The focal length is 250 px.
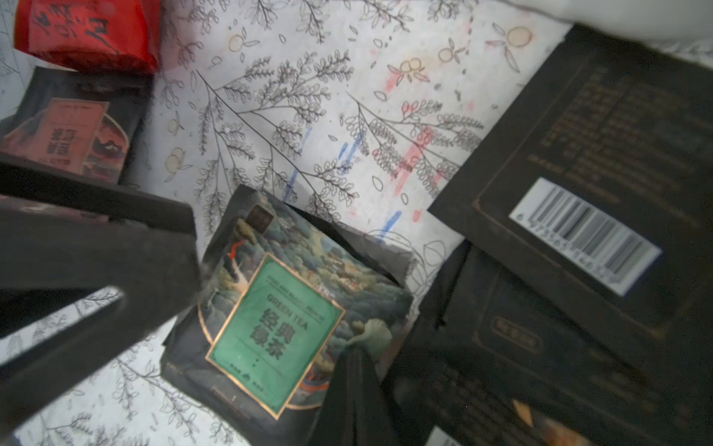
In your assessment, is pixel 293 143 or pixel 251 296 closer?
pixel 251 296

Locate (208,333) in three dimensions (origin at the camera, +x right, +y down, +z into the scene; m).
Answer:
(-0.059, 0.042, 0.102)

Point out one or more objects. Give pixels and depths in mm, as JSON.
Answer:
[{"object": "red tea bag", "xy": [89, 35], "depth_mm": 126}, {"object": "green-labelled tea bag", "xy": [278, 329], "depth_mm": 97}]

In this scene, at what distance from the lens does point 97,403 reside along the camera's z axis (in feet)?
0.44

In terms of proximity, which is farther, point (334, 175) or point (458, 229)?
point (334, 175)

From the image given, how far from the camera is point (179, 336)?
0.343 ft

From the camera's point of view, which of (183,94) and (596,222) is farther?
(183,94)

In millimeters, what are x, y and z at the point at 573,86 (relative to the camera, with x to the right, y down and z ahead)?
(77, -45, 87)

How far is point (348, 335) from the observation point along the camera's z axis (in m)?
0.09

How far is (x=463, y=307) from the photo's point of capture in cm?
8.3

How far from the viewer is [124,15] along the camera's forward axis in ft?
0.41

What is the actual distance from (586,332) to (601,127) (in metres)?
0.06

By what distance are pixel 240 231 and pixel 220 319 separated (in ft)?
0.11

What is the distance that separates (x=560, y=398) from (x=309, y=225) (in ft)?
0.32

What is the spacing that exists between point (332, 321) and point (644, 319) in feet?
0.30

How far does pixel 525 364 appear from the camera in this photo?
0.08 m

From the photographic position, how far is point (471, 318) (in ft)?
0.27

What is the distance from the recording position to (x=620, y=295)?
7.1cm
